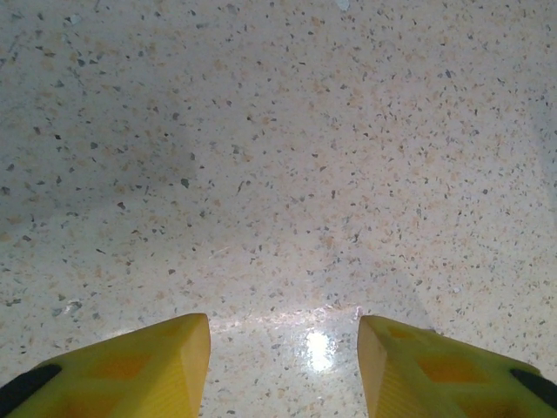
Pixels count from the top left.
Going straight from the surface at <277, 307> to the surface at <147, 282> covers 6.3 cm.
A string stretched from the surface at <133, 165> to the surface at <554, 203> would measure 26.3 cm.
The estimated distance from the surface at <543, 19> to the surface at <247, 219> is 22.1 cm.
The surface at <554, 203> has a depth from the camera of 22.7 cm.
Of the surface at <133, 165> and the surface at <277, 307>, the one nearer the lens is the surface at <133, 165>.
